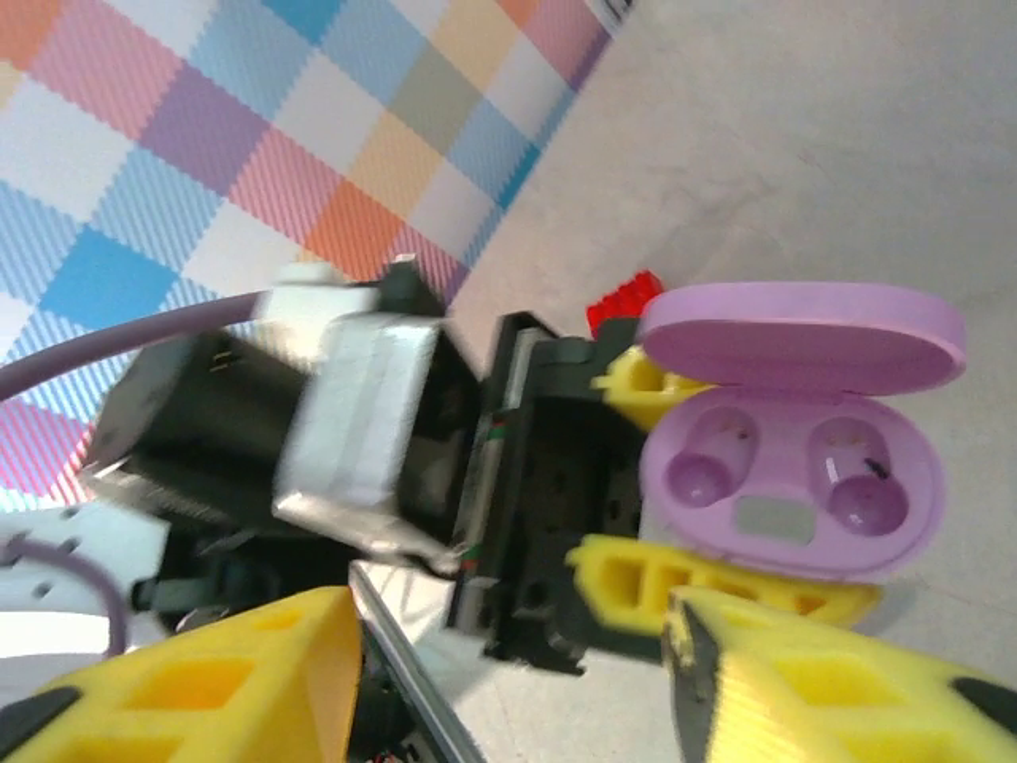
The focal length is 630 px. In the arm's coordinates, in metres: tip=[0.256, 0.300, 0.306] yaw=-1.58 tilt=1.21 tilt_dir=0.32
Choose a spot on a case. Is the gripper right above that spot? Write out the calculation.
Case: at (795, 479)
Going straight down, the gripper lands at: (949, 760)
Error right in the picture ≈ 0.031 m (measured parallel to the ground, though from here the point appears left of the landing spot)
Error up in the picture ≈ 0.035 m
Picture right, in the arm's axes = (cos(yaw), sin(yaw)) = (cos(-1.58), sin(-1.58)) = (-0.009, -1.000)
Picture up, in the arm's axes = (-sin(yaw), cos(yaw)) = (1.000, -0.009)
Move = error right * picture right + error up * picture up = 0.031 * (-0.009, -1.000) + 0.035 * (1.000, -0.009) = (0.035, -0.031) m
Goal = tip + move = (0.256, 0.300) + (0.035, -0.031) = (0.291, 0.269) m
Distance to move = sqrt(0.035^2 + (-0.031)^2) = 0.047 m
Lined up (within 0.02 m)? 0.047 >= 0.02, so no
